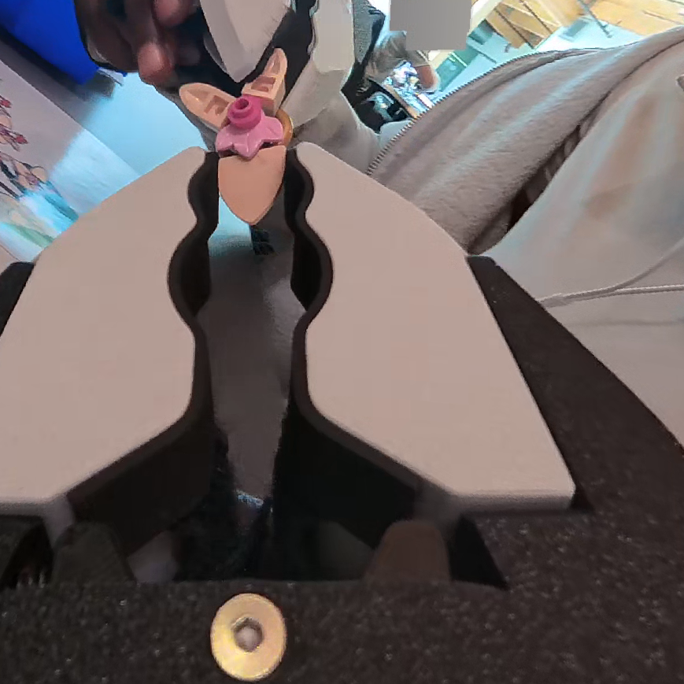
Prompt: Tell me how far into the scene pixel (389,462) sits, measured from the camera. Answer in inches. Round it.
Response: 3 inches.

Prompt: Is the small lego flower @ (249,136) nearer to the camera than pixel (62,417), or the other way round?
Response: Pixel (62,417).

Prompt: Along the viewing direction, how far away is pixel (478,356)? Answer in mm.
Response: 84 millimetres.

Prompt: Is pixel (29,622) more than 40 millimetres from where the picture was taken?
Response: Yep.

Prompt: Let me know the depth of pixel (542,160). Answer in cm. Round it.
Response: 34 centimetres.

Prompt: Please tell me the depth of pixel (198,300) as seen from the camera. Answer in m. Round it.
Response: 0.11 metres.

